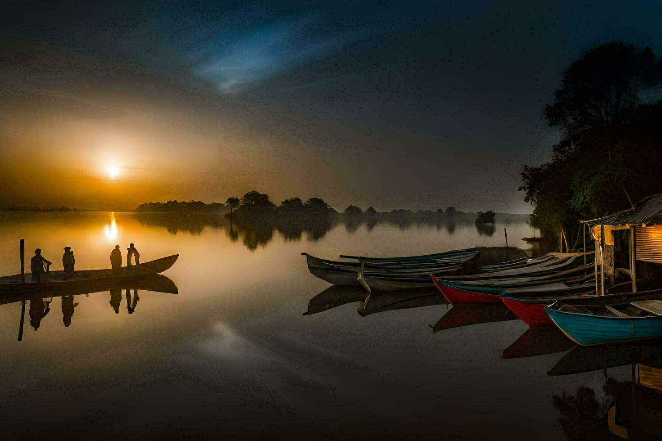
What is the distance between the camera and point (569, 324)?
916cm

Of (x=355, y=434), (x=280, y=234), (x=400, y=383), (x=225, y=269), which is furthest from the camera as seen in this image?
(x=280, y=234)

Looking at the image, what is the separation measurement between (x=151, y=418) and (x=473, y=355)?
25.2 feet

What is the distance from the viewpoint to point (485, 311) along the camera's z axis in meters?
13.7

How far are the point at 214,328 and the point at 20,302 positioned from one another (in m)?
9.61

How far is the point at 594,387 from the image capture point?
7820mm

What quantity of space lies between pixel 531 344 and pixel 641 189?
12.1 meters

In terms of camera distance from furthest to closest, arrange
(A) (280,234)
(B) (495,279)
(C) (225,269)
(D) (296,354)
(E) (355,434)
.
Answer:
(A) (280,234) > (C) (225,269) > (B) (495,279) > (D) (296,354) > (E) (355,434)

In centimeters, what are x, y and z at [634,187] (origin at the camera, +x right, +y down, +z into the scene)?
(1392, -150, 1734)

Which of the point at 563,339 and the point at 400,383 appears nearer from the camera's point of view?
the point at 400,383

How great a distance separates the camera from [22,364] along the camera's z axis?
973 cm

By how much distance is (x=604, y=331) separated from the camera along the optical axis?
29.7ft

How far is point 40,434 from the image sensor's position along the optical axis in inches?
260

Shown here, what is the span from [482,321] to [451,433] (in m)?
7.06

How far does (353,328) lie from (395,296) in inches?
186

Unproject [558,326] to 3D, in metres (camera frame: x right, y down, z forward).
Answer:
(5.64, 2.62, 9.36)

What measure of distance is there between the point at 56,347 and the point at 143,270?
29.9 ft

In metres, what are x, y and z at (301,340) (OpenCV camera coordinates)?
(-0.90, 3.61, 11.38)

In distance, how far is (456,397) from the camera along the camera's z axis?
7.67 metres

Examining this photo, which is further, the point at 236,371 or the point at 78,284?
the point at 78,284

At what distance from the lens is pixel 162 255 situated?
108 feet

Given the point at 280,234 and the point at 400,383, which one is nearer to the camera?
the point at 400,383

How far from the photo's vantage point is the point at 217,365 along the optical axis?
9570 millimetres
